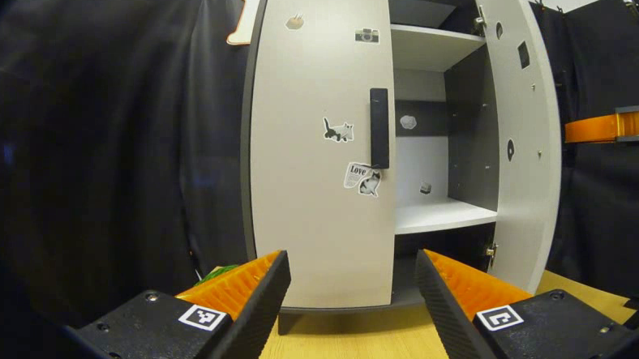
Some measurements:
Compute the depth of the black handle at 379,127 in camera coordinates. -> Roughly 37.6 cm from the viewpoint.
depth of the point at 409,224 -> 47.4 cm.
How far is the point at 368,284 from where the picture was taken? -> I'd estimate 46.3 cm.
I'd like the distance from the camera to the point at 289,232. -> I'd estimate 43.8 cm.
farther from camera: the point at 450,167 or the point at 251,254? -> The point at 450,167 is more distant.
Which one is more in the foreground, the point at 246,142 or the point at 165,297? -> Pretty sure it's the point at 165,297.
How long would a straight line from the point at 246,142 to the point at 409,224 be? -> Somewhere around 34.3 cm.
